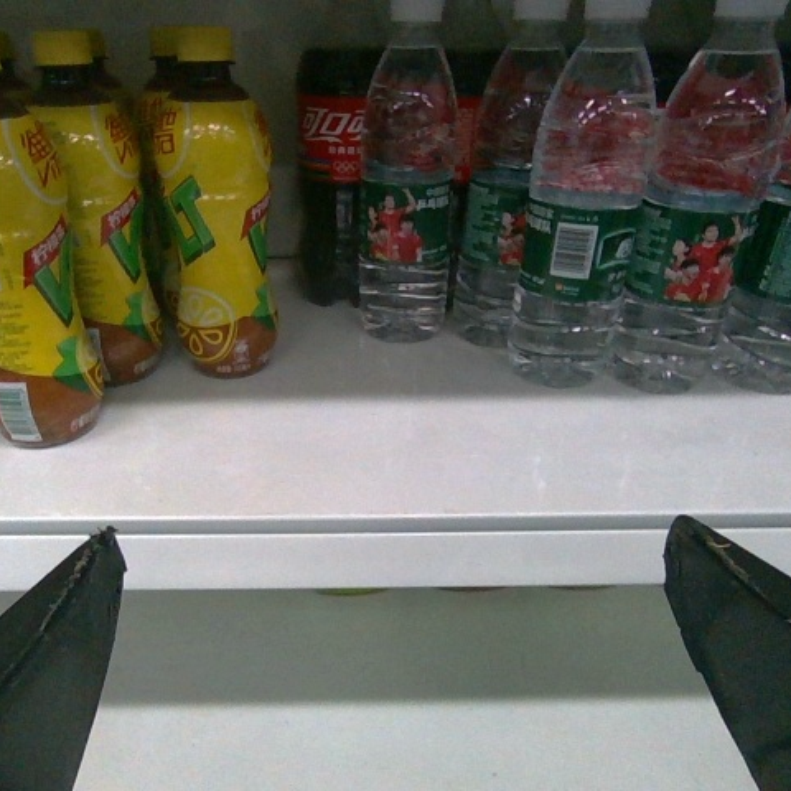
Quick one: fingertip distance to the white shelf board at (365, 462), in centimeters? Leave out the unit. 25.9
what is distance of the green label at (575, 251) to the camera
Report lengths in centimeters. Leave out the unit. 37.8
What's the planar correction from the current tool axis to the red label at (332, 119), in centimeters? Leave out the unit. Use signs: + is right and up. [-0.3, 1.0]
How far is the red label at (332, 119) from me, looking through this camera, in centimeters? Leave out the unit. 46.3
How far must I translate sideways so my jaws align with the green label at (575, 251), in centimeters? Leave out the unit. Use signs: + is right. 13.4
